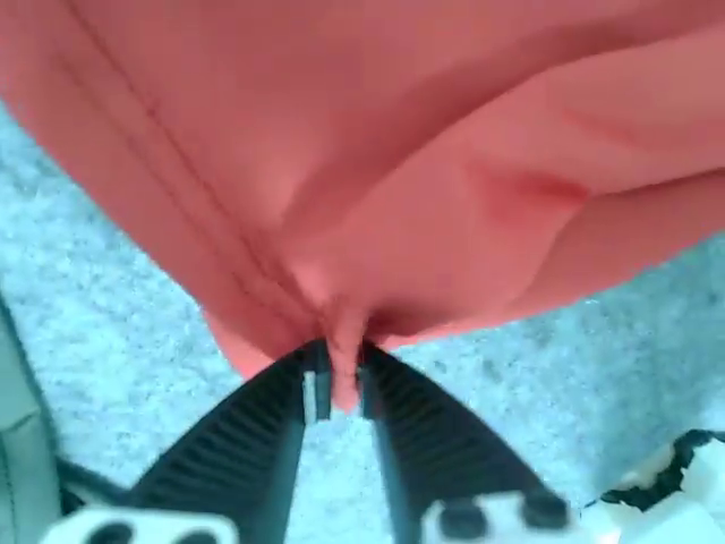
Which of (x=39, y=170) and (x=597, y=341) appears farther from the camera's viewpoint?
(x=597, y=341)

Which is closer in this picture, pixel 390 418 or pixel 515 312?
pixel 390 418

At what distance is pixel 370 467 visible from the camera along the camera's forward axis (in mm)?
189

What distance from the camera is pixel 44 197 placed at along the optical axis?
113 mm

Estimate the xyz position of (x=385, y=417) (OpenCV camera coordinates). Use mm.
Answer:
(5, 29, 104)

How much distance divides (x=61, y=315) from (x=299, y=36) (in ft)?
0.294

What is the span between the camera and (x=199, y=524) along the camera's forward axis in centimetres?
7.3

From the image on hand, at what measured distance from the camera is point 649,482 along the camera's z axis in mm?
249

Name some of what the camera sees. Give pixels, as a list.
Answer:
- red shirt (431, 170)

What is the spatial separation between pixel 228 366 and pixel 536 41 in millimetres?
117

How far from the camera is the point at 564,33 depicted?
0.116 m

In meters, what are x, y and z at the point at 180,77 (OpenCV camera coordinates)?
(-0.037, -0.040, 0.105)

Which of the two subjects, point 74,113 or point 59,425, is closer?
point 74,113

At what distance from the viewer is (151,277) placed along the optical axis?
0.129m

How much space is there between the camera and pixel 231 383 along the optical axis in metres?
0.154

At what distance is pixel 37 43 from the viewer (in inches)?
3.78

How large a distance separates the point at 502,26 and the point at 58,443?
0.165m
